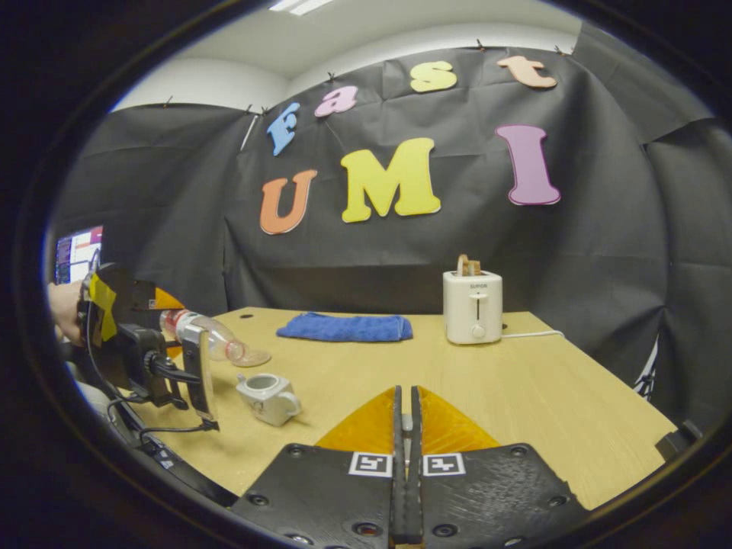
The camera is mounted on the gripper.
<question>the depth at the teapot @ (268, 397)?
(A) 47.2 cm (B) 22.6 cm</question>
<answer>(B)</answer>
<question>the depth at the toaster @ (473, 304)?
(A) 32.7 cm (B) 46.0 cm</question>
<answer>(B)</answer>
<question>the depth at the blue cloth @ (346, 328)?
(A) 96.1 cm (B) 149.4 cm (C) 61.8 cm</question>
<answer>(C)</answer>
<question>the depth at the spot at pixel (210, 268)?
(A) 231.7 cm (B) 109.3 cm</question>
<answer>(B)</answer>
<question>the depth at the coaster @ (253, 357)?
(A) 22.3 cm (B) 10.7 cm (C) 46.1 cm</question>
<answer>(C)</answer>
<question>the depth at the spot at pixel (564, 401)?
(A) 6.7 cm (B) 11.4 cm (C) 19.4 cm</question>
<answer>(C)</answer>
